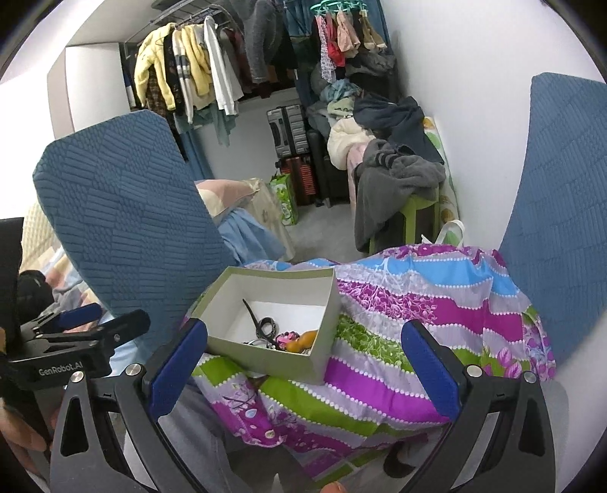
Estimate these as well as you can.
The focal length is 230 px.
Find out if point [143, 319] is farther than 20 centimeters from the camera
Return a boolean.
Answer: false
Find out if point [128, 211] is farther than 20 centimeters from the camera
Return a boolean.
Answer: true
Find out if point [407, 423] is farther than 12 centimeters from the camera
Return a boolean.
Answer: true
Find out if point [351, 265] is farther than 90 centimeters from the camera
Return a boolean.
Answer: false
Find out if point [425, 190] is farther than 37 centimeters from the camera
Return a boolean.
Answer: true
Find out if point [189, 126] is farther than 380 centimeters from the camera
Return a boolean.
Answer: false
